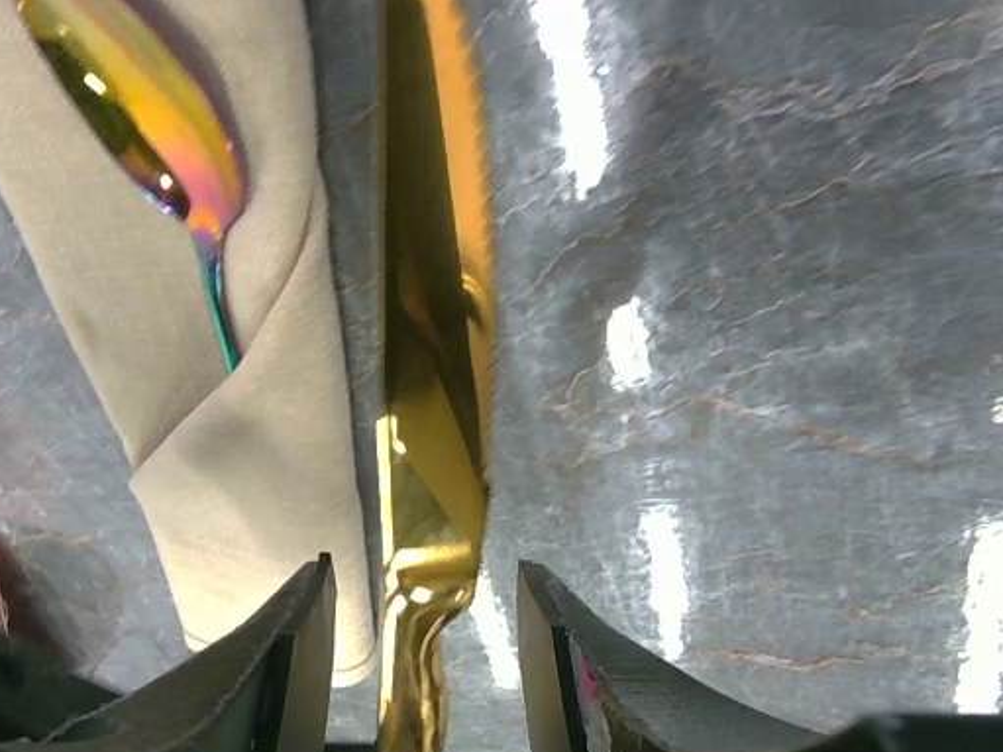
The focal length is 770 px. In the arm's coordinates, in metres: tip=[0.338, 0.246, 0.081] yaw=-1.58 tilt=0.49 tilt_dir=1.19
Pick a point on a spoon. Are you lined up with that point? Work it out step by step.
Spoon: at (136, 95)
Spot straight below the gripper: (443, 550)
Gap right in the picture ≈ -0.084 m
Gap up in the picture ≈ 0.070 m
Picture right, in the arm's axes = (cos(yaw), sin(yaw)) = (cos(-1.58), sin(-1.58)) = (-0.009, -1.000)
Picture up, in the arm's axes = (-sin(yaw), cos(yaw)) = (1.000, -0.009)
Move = gap right · picture right + gap up · picture up = -0.084 · (-0.009, -1.000) + 0.070 · (1.000, -0.009) = (0.071, 0.083) m
Goal = tip + move = (0.338, 0.246) + (0.071, 0.083) = (0.409, 0.329) m
Length of the move = √(0.071² + 0.083²) = 0.109 m
Lined up (within 0.02 m)? 0.109 ≥ 0.02, so no
